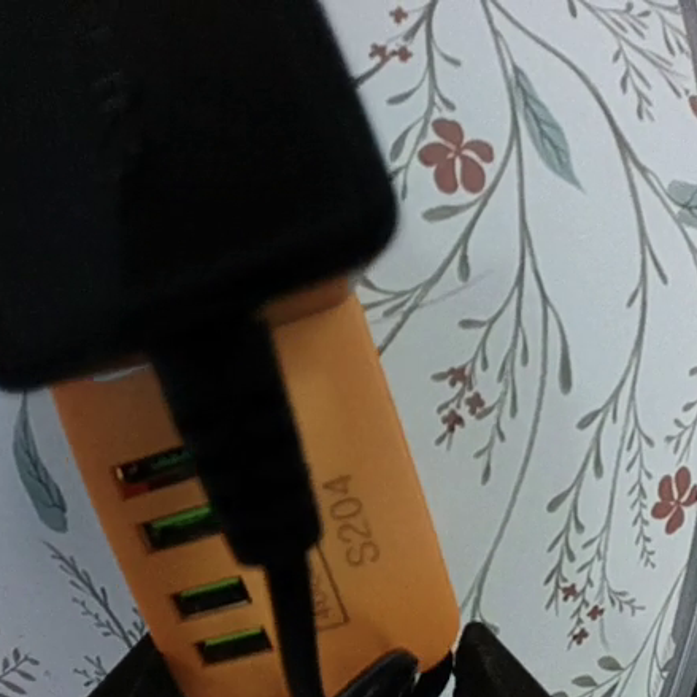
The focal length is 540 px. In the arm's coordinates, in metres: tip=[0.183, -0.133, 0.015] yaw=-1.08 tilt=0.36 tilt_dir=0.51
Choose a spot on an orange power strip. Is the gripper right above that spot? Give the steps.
Orange power strip: pixel (380, 580)
Where the gripper would land: (319, 653)
Error right in the picture ~ 0.009 m
Error up in the picture ~ 0.023 m
Picture right, in the arm's axes = (cos(yaw), sin(yaw)) = (cos(-1.08), sin(-1.08)) = (0.471, -0.882)
Picture up, in the arm's axes = (-sin(yaw), cos(yaw)) = (0.882, 0.471)
Move = error right * picture right + error up * picture up = 0.009 * (0.471, -0.882) + 0.023 * (0.882, 0.471) = (0.025, 0.003) m
Target = tip + move = (0.183, -0.133) + (0.025, 0.003) = (0.208, -0.130) m
Distance to move = sqrt(0.025**2 + 0.003**2) = 0.025 m
Lined up (within 0.02 m)? 0.025 >= 0.02, so no
